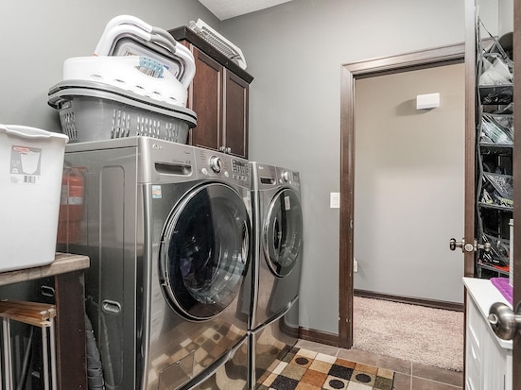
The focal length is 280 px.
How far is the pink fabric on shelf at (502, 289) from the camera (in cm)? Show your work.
Endpoints: (490, 278), (512, 304)
True size ≈ 13.0 cm
Size in the image = √((512 − 490)² + (304 − 278)²) = 34 px
Distance = focal length × true size ÷ size in the image = 280 × 13.0 ÷ 34 = 107.1 cm
